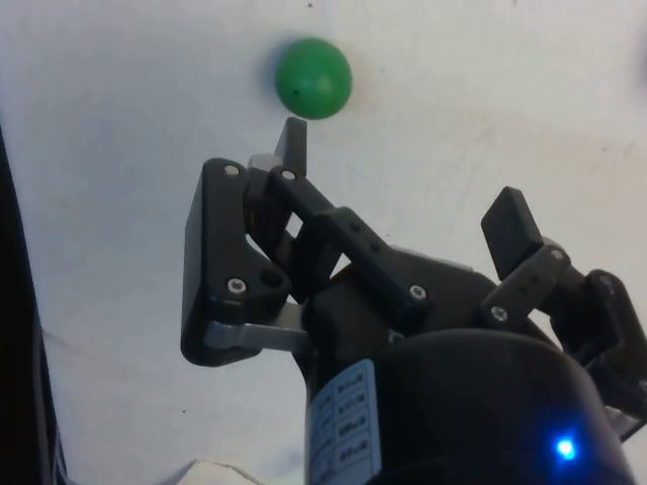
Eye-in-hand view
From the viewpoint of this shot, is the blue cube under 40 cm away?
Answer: I can't find the blue cube in this picture.
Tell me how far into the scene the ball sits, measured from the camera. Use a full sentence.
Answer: Judging by eye, the ball is 33.2 cm from the camera.
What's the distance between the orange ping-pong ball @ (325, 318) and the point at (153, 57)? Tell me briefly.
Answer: I can't spot any orange ping-pong ball.
